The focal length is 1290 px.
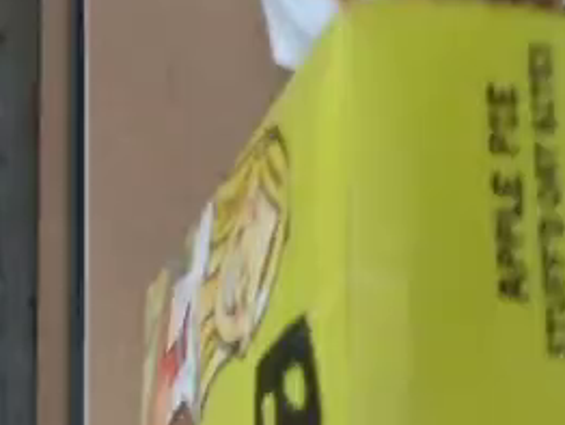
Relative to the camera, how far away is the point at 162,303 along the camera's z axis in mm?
274

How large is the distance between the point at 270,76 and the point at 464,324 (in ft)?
0.601

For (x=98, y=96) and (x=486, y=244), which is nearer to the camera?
(x=486, y=244)

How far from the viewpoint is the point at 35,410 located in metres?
1.009

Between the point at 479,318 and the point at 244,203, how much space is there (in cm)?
6.1

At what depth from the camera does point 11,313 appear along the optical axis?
103.0 cm

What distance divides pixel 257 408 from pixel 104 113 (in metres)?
0.153

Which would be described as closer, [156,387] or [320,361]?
[320,361]

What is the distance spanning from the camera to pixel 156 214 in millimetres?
311

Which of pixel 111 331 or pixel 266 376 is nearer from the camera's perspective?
pixel 266 376

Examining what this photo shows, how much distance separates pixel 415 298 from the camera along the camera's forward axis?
153 mm

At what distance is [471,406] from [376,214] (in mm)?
25

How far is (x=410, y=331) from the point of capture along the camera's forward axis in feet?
0.498

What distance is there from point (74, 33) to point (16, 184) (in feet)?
2.401

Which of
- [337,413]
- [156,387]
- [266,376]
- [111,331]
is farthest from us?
[111,331]

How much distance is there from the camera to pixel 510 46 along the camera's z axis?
0.167 meters

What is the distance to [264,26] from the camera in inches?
13.09

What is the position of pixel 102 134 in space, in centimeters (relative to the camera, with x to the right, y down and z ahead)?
(-4.4, -1.9, 31.5)

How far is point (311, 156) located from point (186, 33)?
16.6 centimetres

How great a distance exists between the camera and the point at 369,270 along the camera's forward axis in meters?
0.155

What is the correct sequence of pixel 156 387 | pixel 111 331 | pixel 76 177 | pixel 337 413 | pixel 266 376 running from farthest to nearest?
pixel 76 177, pixel 111 331, pixel 156 387, pixel 266 376, pixel 337 413

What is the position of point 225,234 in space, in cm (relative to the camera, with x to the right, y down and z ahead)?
(-1.0, 0.4, 21.8)

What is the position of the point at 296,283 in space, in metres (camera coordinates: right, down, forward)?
(0.002, 0.009, 0.168)
